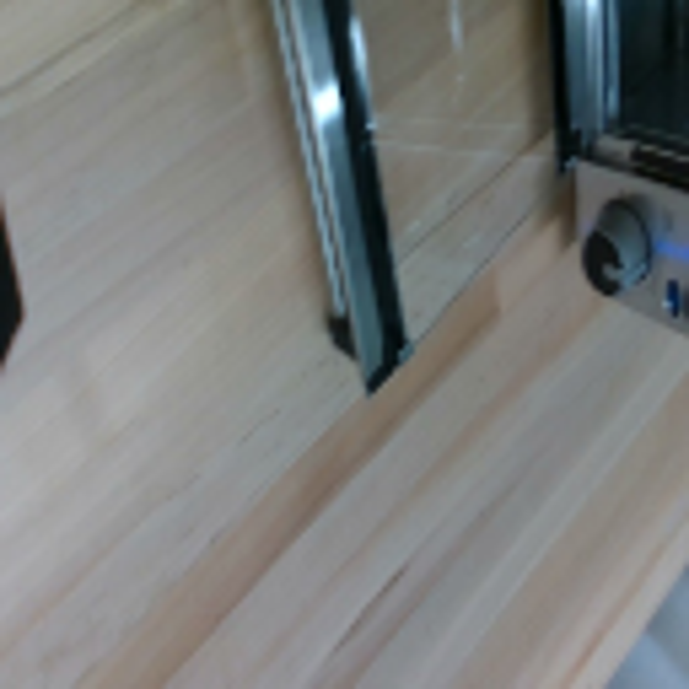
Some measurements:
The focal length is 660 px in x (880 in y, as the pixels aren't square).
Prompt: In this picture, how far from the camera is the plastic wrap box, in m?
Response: not in the image

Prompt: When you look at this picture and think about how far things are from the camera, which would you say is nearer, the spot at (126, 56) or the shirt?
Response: can't see any shirt

